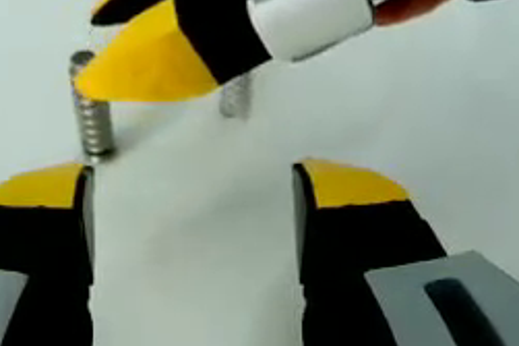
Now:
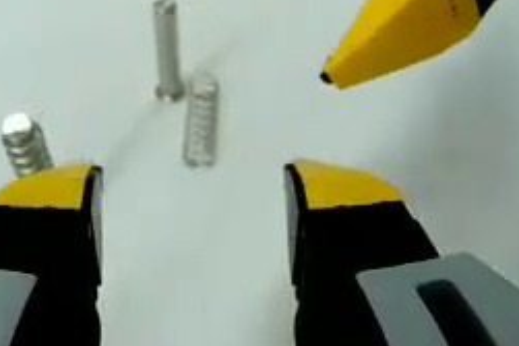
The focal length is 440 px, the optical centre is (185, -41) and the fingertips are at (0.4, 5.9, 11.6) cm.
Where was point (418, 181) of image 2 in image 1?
[422, 179]
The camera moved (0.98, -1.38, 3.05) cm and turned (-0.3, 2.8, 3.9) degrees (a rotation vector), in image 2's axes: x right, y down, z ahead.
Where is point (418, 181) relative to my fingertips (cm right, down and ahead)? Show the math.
Match in image 1: (422, 179)
Lens distortion: too large to triangulate
Depth ≈ 16.4 cm
Right of the camera ≈ 10.8 cm
Down from the camera ≈ 10.3 cm
Offset = (right, down, depth) − fingertips = (10.8, 10.3, 16.4) − (0.4, 5.9, 11.6) = (10.4, 4.4, 4.8) cm
Is that point where the fingertips would close? no
